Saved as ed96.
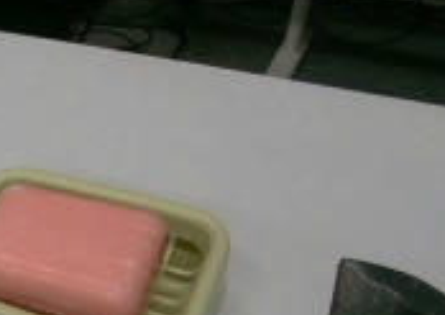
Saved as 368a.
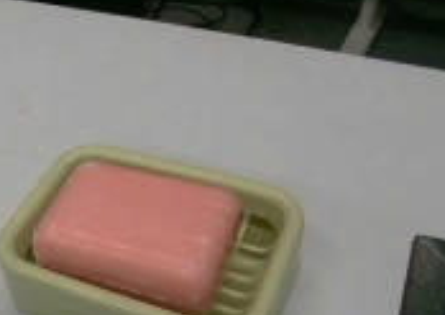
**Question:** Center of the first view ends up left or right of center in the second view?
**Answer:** Right.

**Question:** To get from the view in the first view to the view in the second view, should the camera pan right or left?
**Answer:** Left.

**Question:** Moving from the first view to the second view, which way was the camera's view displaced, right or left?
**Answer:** Left.

